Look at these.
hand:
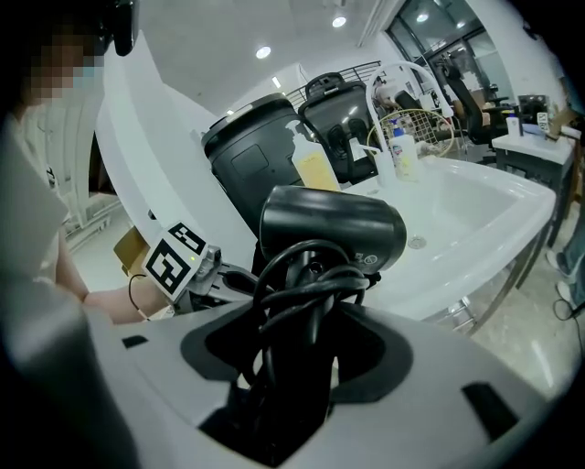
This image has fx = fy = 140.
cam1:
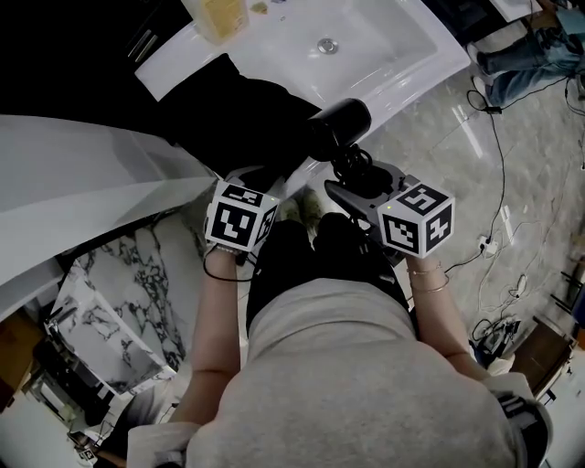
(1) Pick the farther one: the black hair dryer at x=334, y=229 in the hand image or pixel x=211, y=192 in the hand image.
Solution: pixel x=211, y=192 in the hand image
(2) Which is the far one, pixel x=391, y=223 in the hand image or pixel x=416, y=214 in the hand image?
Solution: pixel x=416, y=214 in the hand image
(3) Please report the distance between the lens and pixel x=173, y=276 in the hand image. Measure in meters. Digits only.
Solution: 0.129
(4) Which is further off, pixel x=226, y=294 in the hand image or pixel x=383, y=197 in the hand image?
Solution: pixel x=383, y=197 in the hand image
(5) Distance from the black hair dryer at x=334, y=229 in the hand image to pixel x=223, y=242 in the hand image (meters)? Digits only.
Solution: 0.530
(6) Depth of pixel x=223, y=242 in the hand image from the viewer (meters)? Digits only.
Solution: 0.526
